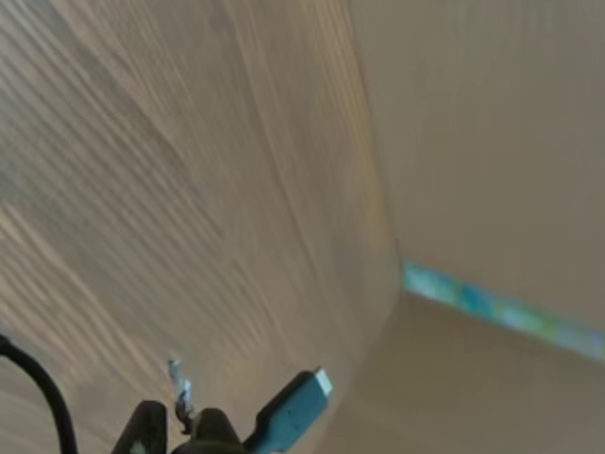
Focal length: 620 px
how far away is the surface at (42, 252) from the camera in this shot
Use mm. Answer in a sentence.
The camera is 370 mm from the surface at (42, 252).
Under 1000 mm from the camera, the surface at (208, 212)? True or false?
True
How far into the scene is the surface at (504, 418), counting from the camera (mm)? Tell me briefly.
901 mm from the camera.
